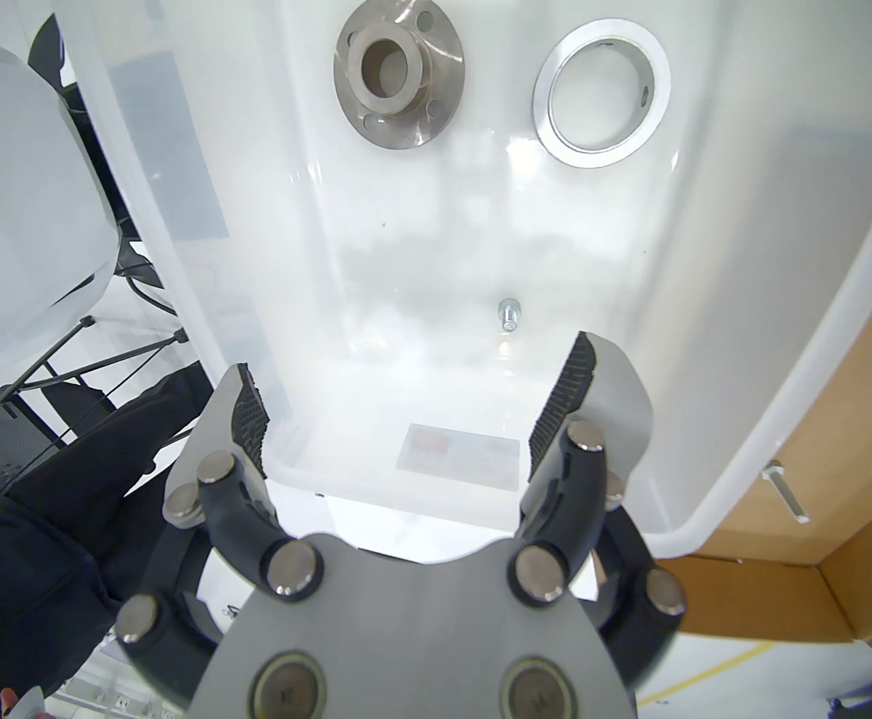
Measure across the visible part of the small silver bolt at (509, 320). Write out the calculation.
True size ≈ 2.0 cm
Opposite edges: (509, 298), (509, 333)
Size in the image = 333 − 298 = 35 px
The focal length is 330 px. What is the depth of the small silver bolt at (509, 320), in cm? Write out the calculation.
Depth = focal length × true size ÷ size in the image = 330 × 2.0 ÷ 35 = 18.9 cm
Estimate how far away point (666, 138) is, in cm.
12.6
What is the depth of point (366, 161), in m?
0.161
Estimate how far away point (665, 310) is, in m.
0.167
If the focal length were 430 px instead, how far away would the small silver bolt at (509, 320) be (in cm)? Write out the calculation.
Depth = focal length × true size ÷ size in the image = 430 × 2.0 ÷ 35 = 24.6 cm
